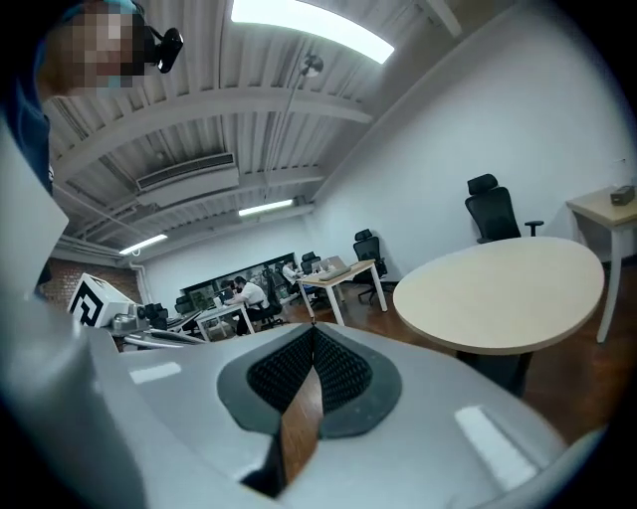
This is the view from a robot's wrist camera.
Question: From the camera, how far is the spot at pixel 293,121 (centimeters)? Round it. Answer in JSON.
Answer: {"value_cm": 156}

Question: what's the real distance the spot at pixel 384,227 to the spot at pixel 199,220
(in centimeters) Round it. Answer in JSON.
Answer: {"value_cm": 380}

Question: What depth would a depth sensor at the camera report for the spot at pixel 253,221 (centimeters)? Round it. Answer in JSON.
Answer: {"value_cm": 330}

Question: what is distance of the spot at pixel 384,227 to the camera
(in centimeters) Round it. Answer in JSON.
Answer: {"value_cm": 222}

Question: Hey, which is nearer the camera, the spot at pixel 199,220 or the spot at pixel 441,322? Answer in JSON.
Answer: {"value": "spot at pixel 441,322"}

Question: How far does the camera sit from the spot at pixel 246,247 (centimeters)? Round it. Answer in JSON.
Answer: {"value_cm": 364}

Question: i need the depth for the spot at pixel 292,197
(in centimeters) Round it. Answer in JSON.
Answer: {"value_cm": 387}

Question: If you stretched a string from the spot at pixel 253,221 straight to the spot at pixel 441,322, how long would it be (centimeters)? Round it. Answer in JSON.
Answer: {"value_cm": 360}

